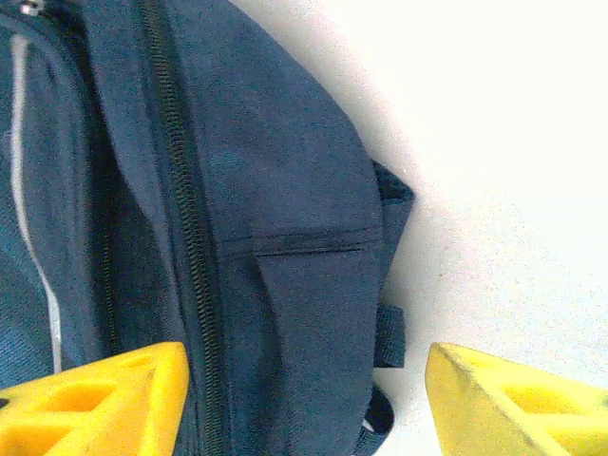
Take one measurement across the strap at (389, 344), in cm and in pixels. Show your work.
Actual size ≈ 2.7 cm
Edge pixels: (389, 305), (389, 367)
Size in pixels = 367 - 305 = 62 px
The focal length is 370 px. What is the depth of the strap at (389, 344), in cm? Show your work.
Depth = focal length * actual size / size in pixels = 370 * 2.7 / 62 = 16.1 cm
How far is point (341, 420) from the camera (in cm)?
14.2
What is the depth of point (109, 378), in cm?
7.2
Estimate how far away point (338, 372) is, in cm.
13.8
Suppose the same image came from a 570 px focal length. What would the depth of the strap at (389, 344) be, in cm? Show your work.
Depth = focal length * actual size / size in pixels = 570 * 2.7 / 62 = 24.8 cm
